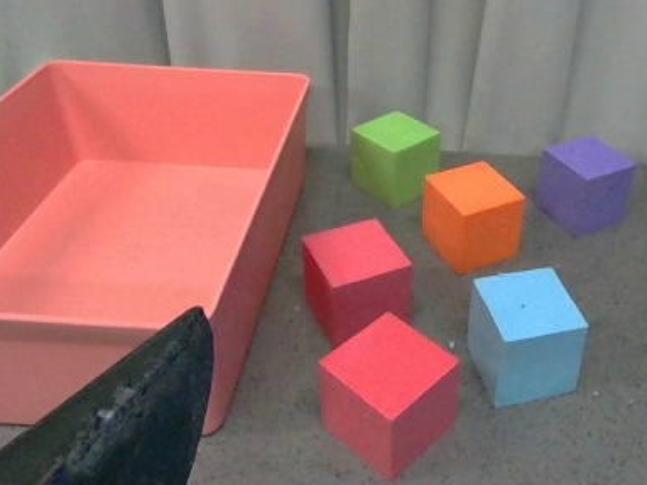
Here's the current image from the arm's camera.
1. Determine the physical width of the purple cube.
Approximately 8.0 centimetres
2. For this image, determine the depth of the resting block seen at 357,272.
Approximately 45.4 centimetres
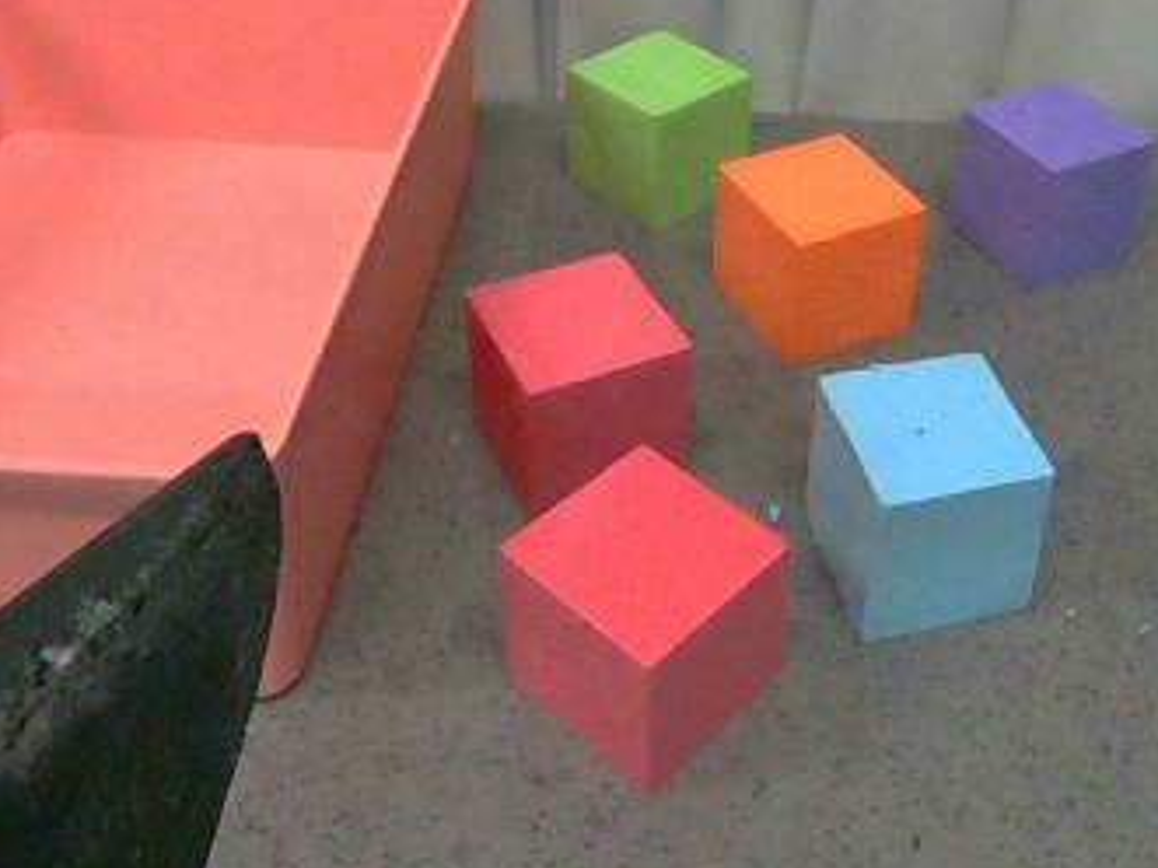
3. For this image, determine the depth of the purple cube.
Approximately 57.4 centimetres
